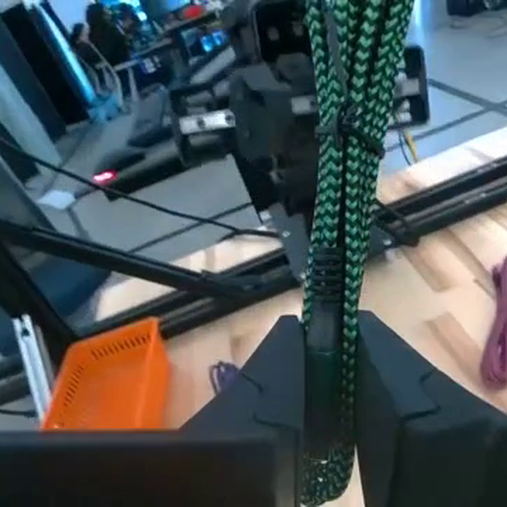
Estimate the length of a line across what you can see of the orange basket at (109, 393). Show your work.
Actual size ≈ 11.9 cm
Edges: (59, 374), (168, 374)
Size in the image = 168 - 59 = 109 px
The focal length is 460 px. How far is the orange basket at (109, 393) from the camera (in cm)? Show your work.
Distance from the camera = focal length × actual size / size in the image = 460 × 11.9 / 109 = 50.2 cm
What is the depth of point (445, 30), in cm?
452.6
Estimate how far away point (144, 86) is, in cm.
421.9
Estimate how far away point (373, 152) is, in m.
0.090
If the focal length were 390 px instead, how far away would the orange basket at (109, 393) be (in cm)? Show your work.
Distance from the camera = focal length × actual size / size in the image = 390 × 11.9 / 109 = 42.6 cm
